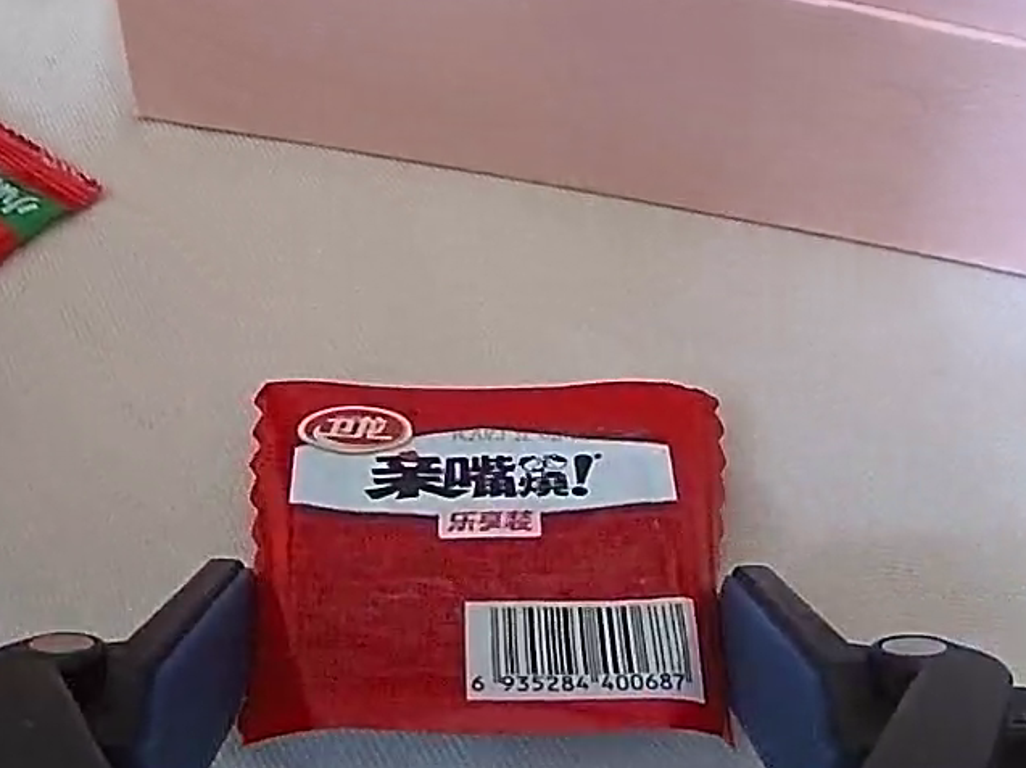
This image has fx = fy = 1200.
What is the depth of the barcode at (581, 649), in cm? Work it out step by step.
Physical size ≈ 2.6 cm
Opposite edges: (466, 649), (699, 649)
Apparent size = 699 - 466 = 233 px
Depth = focal length · physical size / apparent size = 1200 · 2.6 / 233 = 13.4 cm
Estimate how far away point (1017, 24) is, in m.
0.182
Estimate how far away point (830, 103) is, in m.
0.200
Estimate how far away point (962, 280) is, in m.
0.214
